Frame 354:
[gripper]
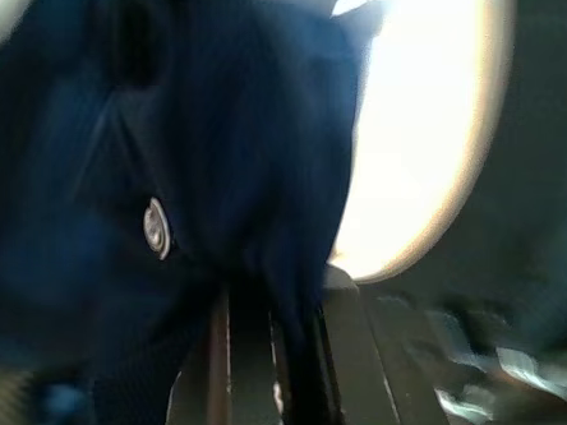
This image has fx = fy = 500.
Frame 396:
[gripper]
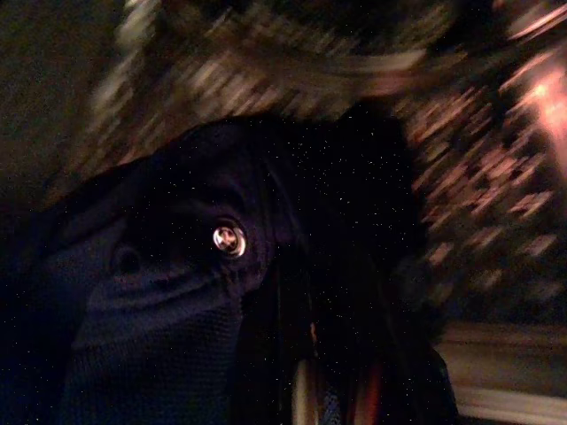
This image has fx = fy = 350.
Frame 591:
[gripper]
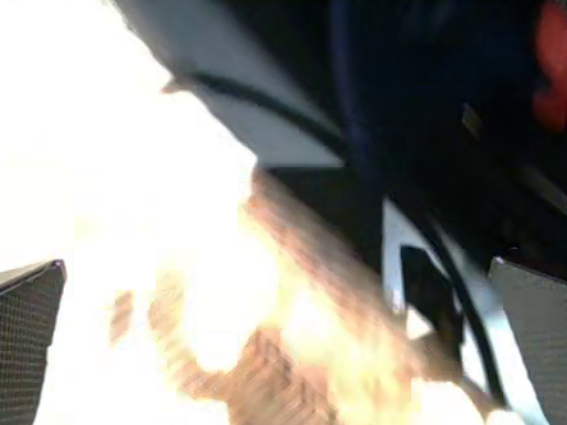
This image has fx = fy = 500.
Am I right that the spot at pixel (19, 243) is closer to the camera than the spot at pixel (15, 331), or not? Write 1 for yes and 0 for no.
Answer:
0
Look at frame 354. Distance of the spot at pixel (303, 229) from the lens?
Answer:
8.8 cm from the camera.
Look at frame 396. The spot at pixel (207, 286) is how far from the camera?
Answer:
I'd say 10.7 cm.
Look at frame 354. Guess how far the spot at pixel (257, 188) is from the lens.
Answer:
The spot at pixel (257, 188) sits about 9.1 cm away.
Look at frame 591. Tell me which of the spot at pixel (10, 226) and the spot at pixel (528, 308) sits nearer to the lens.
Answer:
The spot at pixel (528, 308) is the nearer one.
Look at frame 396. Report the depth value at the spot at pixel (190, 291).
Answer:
Roughly 10.9 cm.
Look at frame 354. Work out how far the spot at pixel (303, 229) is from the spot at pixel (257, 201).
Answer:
It comes to 1.0 cm.
